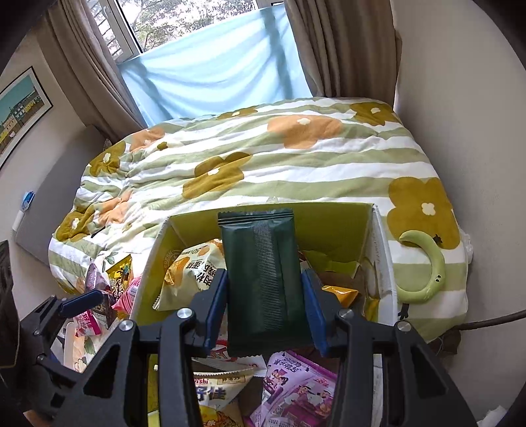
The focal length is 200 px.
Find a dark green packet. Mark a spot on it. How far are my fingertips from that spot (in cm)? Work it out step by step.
Where the fingertips would meet: pixel (264, 280), depth ≈ 12.9 cm
Dark green packet: pixel (263, 279), depth ≈ 10.8 cm
Ahead = object depth − fingertip depth = 10.8 − 12.9 = -2.1 cm
Right of the fingertips ≈ -0.1 cm
Down from the fingertips ≈ -0.6 cm
Total distance = √(ahead² + right² + down²) = √((-2.1)² + (-0.1)² + (-0.6)²) = 2.2 cm
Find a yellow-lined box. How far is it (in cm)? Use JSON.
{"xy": [332, 217], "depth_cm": 19.7}
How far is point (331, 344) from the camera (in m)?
0.061
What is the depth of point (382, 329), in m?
0.063
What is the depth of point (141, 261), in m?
0.360
